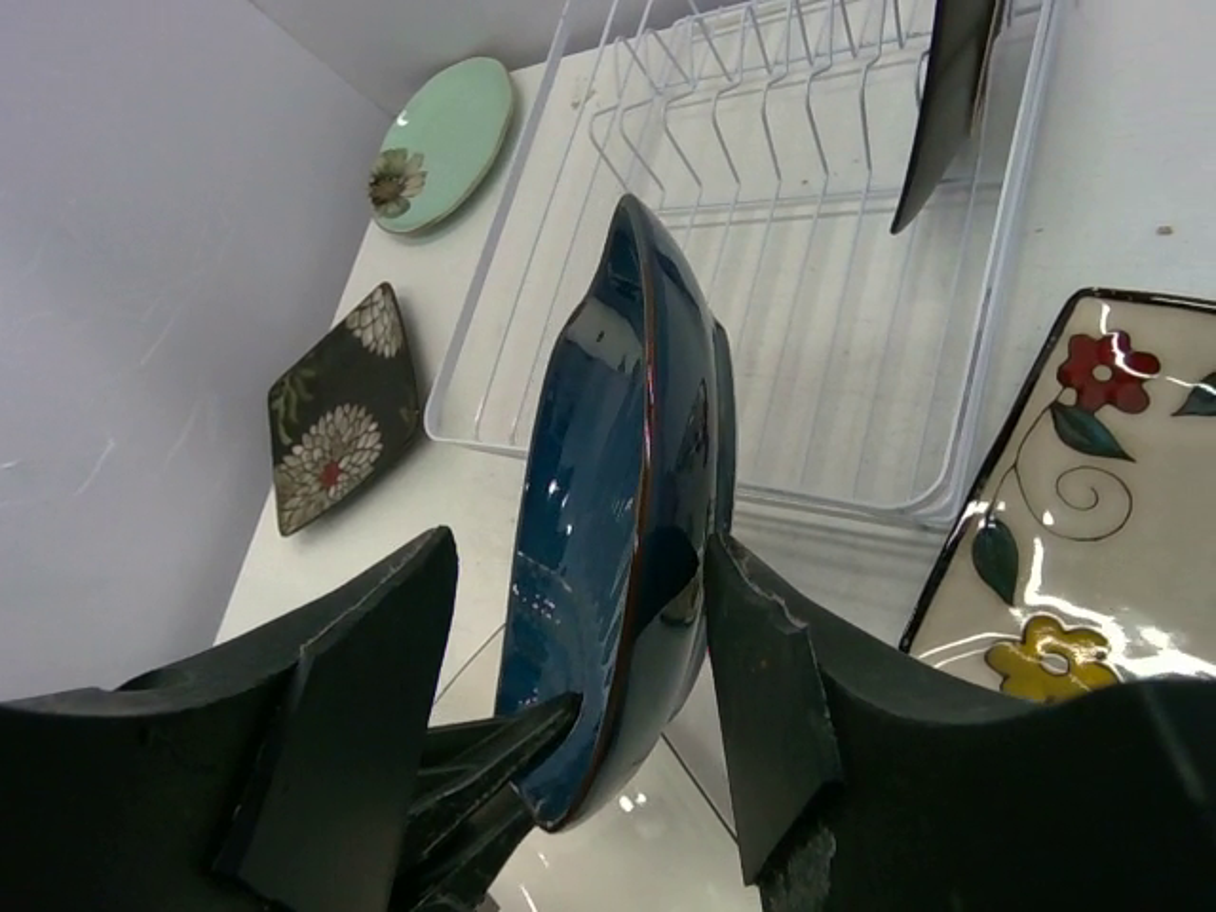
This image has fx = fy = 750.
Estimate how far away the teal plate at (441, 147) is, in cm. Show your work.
Real size ≈ 19.5 cm
Edge pixels: (380, 225), (502, 67)
Apparent size = sqrt((502 - 380)^2 + (225 - 67)^2) = 200 px
Depth = focal length * real size / apparent size = 750 * 19.5 / 200 = 73.1 cm
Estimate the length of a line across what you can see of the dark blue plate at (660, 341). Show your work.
Real size ≈ 13.5 cm
Edge pixels: (574, 822), (670, 241)
Apparent size = sqrt((670 - 574)^2 + (822 - 241)^2) = 589 px
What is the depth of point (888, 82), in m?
0.48
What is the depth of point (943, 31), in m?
0.29
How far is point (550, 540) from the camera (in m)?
0.28
